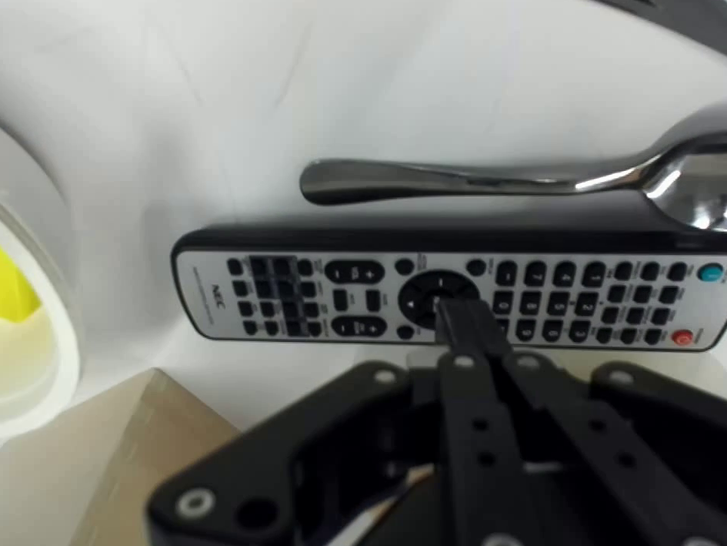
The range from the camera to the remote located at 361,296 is 206 millimetres.
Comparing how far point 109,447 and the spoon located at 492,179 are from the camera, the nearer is the spoon located at 492,179.
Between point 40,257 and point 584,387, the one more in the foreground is point 584,387.
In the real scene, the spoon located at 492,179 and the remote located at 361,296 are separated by 62 millimetres, point to point.
